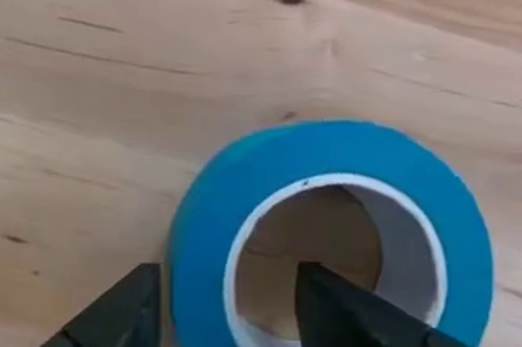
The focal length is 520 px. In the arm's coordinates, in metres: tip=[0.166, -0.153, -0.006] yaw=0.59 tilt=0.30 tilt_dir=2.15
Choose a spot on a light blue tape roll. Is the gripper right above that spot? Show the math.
Light blue tape roll: pixel (336, 146)
Where the gripper would land: (237, 281)
Offset right in the picture ~ 0.015 m
Offset up in the picture ~ 0.028 m
Picture right, in the arm's axes = (cos(yaw), sin(yaw)) = (cos(0.59), sin(0.59)) = (0.831, 0.556)
Picture up, in the arm's axes = (-sin(yaw), cos(yaw)) = (-0.556, 0.831)
Move = offset right * picture right + offset up * picture up = 0.015 * (0.831, 0.556) + 0.028 * (-0.556, 0.831) = (-0.003, 0.032) m
Target = tip + move = (0.166, -0.153) + (-0.003, 0.032) = (0.163, -0.121) m
Length of the move = sqrt((-0.003)**2 + 0.032**2) = 0.032 m
Lined up (within 0.02 m)? 0.032 >= 0.02, so no
